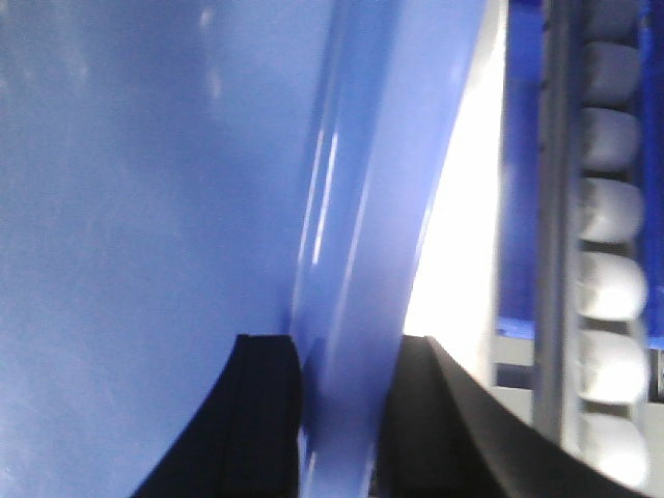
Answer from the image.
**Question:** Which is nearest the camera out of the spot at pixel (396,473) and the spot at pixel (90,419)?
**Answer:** The spot at pixel (396,473)

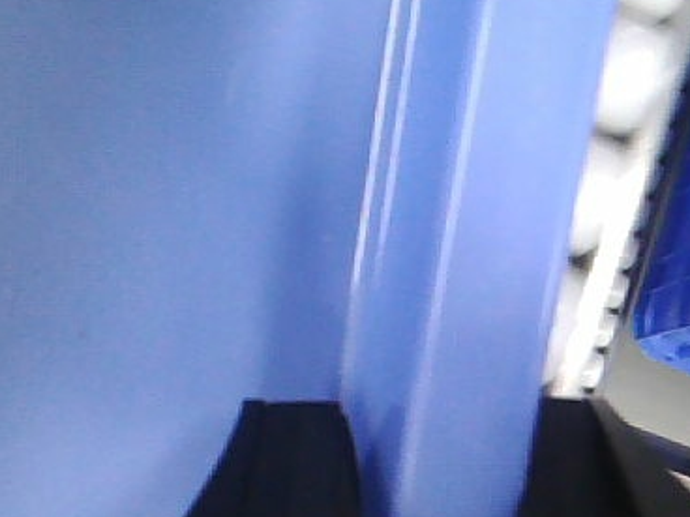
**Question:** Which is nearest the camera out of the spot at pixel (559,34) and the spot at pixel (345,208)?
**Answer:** The spot at pixel (559,34)

